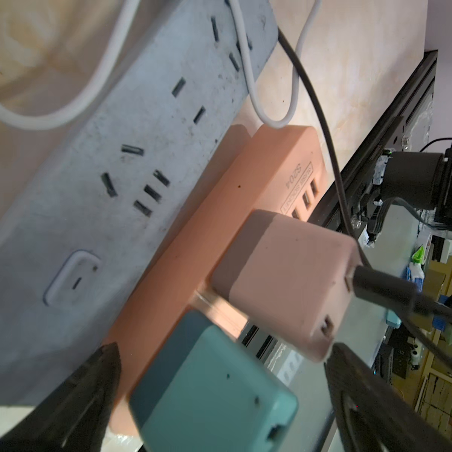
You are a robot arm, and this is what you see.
left or right from the fingertips to the grey power strip at (109, 176): Left.
Cam-frame end effector up/down to face the orange power strip at (266, 176): Up.
vertical error from the tool axis to the grey power strip at (109, 176), wrist view: 6 cm up.
